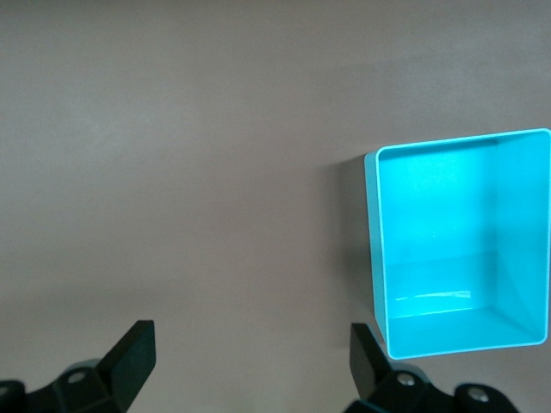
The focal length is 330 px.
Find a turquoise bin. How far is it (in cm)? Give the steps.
Location: (458, 206)
Opposite edges: (456, 139), (471, 350)
Size in pixels = sqrt((471 - 456)^2 + (350 - 139)^2) = 212 px
Actual size: about 33.3 cm
Depth = focal length * actual size / size in pixels = 330 * 33.3 / 212 = 51.8 cm
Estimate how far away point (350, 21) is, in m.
0.513
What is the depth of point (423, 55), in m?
0.522
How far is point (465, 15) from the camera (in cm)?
51.2
